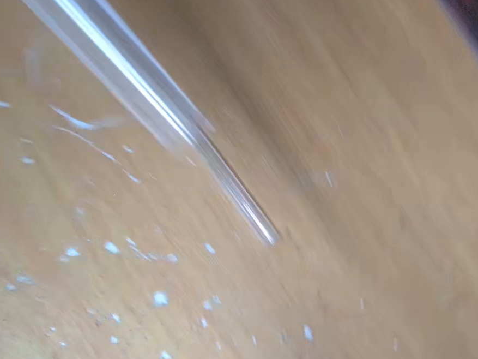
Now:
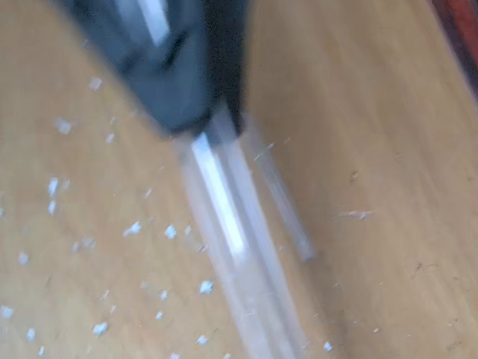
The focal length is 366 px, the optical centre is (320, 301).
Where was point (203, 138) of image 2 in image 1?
moved
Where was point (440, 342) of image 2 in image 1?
[438, 301]
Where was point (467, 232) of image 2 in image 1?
[456, 170]
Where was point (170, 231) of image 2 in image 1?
[113, 248]
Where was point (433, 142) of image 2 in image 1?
[402, 76]
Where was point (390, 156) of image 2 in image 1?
[353, 105]
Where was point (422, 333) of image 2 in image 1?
[415, 296]
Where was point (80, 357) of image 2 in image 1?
out of view
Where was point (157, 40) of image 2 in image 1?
out of view
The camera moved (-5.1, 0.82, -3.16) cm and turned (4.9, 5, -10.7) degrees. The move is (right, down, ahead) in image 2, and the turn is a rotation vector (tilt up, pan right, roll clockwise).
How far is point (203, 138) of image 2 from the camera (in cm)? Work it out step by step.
Match in image 1: it moved, so can't triangulate
Depth by eye ≈ 9.0 cm
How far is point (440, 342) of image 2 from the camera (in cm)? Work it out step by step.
Match in image 1: (438, 301)
Lens distortion: small
With the camera's turn undone = (438, 301) rotated by (-4.9, -5, 10.7) degrees = (399, 350)
Parallax in x = 399 - 440 = -41 px
Pixels from centre = 399 - 320 = 79 px
Depth = (focal length · move right - pixels from centre · move ahead) / parallax = (366 · (-5.1) - 79 · (-3.16)) / (-41) = (-1866.6 - (-249.64)) / (-41) = -1616.96 / (-41) = 39.4 cm
